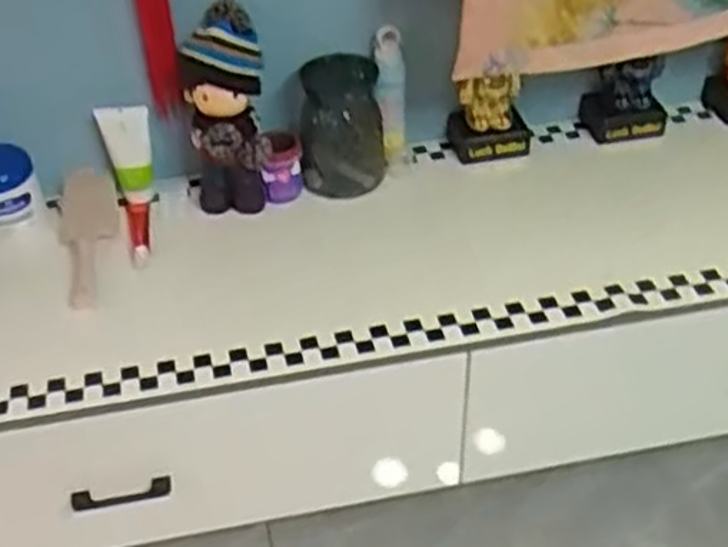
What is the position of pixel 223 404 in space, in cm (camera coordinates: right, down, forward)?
(-15.5, 14.4, 101.2)

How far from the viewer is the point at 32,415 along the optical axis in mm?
957

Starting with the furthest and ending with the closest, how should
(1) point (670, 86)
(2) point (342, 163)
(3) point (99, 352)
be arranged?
(1) point (670, 86) → (2) point (342, 163) → (3) point (99, 352)

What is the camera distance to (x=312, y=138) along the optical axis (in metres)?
1.19

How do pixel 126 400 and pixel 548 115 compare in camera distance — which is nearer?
pixel 126 400

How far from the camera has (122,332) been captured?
3.621ft

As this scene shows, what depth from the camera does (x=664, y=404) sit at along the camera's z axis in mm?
1197

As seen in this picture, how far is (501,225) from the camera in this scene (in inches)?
51.54

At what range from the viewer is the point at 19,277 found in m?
1.15

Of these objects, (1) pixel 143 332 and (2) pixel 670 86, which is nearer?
(1) pixel 143 332

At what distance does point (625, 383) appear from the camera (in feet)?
3.76

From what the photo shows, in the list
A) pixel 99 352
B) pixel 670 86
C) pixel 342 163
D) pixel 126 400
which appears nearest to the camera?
pixel 126 400

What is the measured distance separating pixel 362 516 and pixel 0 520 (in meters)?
0.53

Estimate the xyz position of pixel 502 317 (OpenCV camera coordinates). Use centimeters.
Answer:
(15.7, 5.0, 105.6)

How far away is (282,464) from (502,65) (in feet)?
1.76

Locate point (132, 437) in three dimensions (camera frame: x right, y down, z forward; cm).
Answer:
(-25.5, 18.0, 100.7)

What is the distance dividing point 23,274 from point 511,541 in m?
0.76

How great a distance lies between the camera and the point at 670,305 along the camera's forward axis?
1.08m

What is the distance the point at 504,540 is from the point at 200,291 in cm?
55.7

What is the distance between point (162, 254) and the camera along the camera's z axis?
1.16 metres

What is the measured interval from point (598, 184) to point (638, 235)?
0.304ft

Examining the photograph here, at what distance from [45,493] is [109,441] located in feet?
0.34
